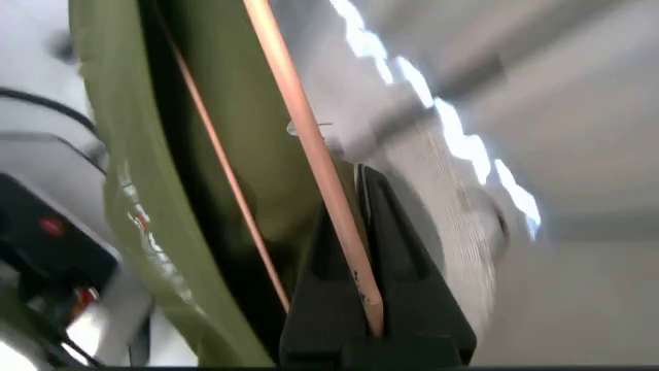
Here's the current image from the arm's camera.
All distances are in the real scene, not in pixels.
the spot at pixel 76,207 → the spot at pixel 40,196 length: 5.9 centimetres.
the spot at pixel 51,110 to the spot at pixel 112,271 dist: 52.3 centimetres.
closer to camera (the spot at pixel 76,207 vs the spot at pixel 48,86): The spot at pixel 76,207.
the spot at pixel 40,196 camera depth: 60.0 centimetres.
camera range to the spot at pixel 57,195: 61.7 centimetres.
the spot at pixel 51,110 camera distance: 84.4 centimetres.
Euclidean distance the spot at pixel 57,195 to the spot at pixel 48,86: 42.3 centimetres.
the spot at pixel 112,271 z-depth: 61.5 centimetres.
